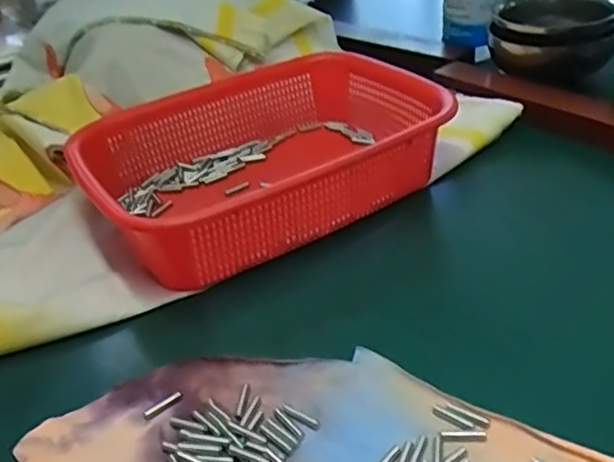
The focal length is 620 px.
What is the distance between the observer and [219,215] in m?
0.399

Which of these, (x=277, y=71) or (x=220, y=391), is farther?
(x=277, y=71)

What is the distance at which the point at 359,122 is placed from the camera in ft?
2.027

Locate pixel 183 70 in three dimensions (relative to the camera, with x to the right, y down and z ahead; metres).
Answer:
(-0.141, -0.183, 0.704)

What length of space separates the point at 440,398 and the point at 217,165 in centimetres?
31.5

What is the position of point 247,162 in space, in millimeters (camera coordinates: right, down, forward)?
(-54, -63, 567)

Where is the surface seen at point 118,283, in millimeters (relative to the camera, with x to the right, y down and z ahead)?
(-137, 38, 448)

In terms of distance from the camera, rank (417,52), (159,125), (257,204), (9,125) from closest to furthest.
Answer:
(257,204) < (159,125) < (9,125) < (417,52)

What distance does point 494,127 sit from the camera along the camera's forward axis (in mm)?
560

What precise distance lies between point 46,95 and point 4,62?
205mm

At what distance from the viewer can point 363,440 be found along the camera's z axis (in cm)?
32.1

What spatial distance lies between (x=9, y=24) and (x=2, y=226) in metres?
0.489

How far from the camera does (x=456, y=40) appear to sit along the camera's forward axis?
0.716 m

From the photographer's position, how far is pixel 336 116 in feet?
2.028

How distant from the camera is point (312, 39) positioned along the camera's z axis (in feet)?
2.299

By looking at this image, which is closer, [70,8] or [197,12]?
[70,8]

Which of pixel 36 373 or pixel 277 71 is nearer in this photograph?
pixel 36 373

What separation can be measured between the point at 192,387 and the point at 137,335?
85 mm

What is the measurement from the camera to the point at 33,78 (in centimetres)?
74.1

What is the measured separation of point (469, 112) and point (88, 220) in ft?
1.151

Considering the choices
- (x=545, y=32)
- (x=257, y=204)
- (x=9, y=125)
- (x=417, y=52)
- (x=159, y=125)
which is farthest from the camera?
(x=417, y=52)

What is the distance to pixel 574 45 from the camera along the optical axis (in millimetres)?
602

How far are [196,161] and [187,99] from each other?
0.058 meters
